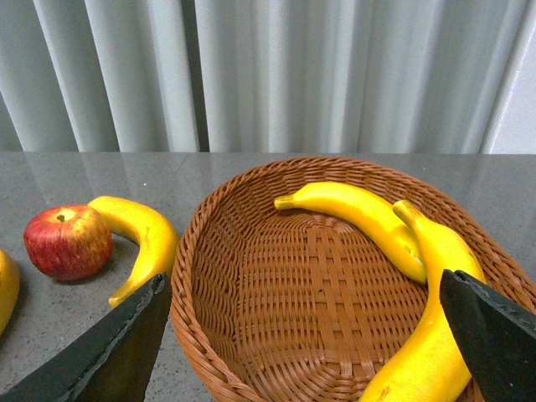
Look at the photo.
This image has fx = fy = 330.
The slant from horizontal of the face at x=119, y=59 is 87°.
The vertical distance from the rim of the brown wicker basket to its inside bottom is 5.8 cm.
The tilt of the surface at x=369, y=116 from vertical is 4°.
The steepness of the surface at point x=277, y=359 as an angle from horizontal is 2°.
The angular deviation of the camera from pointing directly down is 61°.
